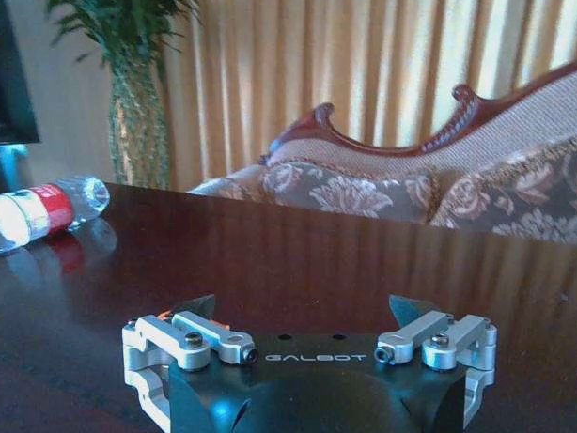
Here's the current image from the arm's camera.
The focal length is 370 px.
What is the Euclidean distance between the surface at (475, 67) and the surface at (85, 131)?
1. 8.2 feet
2. 3.8 feet
1
Please report the distance between the lens and the surface at (237, 49).
1. 4.6 feet
2. 7.6 feet
2
Check if the surface at (323, 82) is closer to camera than the surface at (227, 181).
1. No
2. Yes
1
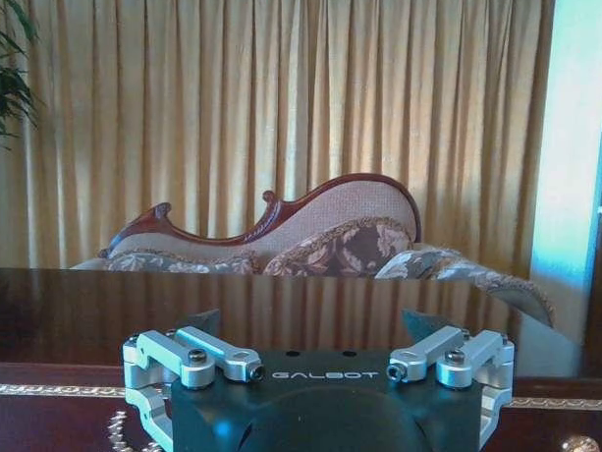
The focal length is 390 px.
What is the Euclidean distance between the surface at (170, 246) and the surface at (89, 174)?
1. 5.3 feet
2. 3.3 feet
2
Please report the distance between the lens and the surface at (436, 147).
1. 17.3 feet
2. 8.5 feet
3. 35.2 feet
4. 4.2 feet
2
Check if the surface at (127, 298) is closer to camera than the surface at (77, 102).
1. No
2. Yes
2
